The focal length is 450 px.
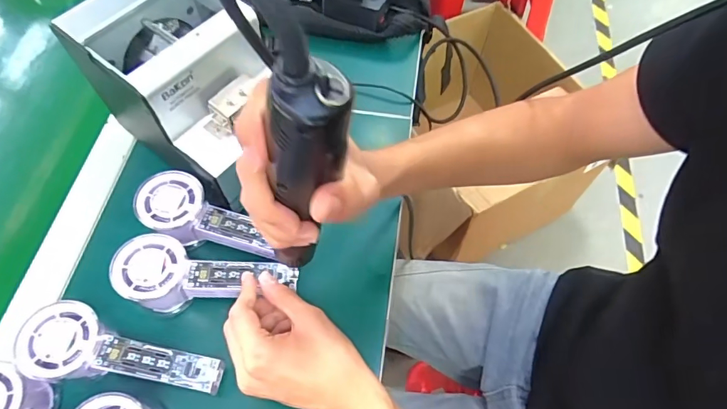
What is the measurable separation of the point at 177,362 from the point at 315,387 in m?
0.118

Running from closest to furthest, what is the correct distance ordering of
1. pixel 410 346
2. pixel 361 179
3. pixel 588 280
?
pixel 361 179, pixel 588 280, pixel 410 346

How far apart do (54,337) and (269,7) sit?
449 millimetres

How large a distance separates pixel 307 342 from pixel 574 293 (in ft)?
1.174

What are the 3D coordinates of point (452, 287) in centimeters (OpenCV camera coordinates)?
(11.7, 11.0, 59.8)

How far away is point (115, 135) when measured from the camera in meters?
0.497

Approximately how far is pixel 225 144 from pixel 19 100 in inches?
11.64

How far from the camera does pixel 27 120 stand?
1.675 ft

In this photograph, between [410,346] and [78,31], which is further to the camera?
[410,346]

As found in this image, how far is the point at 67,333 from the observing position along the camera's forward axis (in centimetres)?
34.4

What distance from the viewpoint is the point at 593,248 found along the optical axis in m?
1.300

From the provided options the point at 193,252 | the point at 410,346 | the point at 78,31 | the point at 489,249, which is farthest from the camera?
the point at 489,249

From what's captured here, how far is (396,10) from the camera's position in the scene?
0.589 m

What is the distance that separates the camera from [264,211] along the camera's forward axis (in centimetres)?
24.8

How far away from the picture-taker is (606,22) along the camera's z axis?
1.863 metres

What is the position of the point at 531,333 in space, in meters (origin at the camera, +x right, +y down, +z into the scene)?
(0.194, 0.149, 0.524)

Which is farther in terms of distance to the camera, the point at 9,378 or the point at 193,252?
the point at 193,252

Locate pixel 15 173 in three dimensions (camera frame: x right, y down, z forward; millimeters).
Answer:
(-381, -34, 497)

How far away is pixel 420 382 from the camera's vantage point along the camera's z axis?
0.989 metres

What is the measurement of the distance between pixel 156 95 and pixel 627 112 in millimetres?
373

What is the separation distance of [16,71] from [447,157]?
20.76 inches

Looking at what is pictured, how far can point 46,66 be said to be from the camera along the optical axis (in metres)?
0.516

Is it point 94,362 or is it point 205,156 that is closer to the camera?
point 94,362
